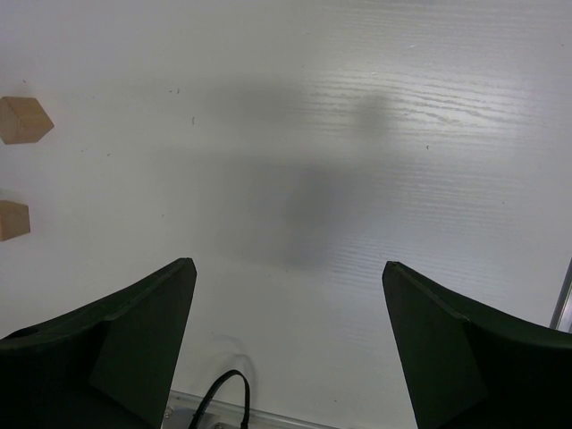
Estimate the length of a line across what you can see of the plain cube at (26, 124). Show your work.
Actual span ≈ 3.9 cm
Opposite edges: (26, 97), (26, 142)
Span in pixels = 142 - 97 = 45 px
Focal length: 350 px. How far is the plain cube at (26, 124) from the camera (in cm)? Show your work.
Depth = focal length · actual span / span in pixels = 350 · 3.9 / 45 = 30.3 cm
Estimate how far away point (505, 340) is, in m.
0.067
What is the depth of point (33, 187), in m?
0.345
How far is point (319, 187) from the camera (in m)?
0.284
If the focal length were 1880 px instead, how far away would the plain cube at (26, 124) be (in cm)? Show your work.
Depth = focal length · actual span / span in pixels = 1880 · 3.9 / 45 = 162.9 cm
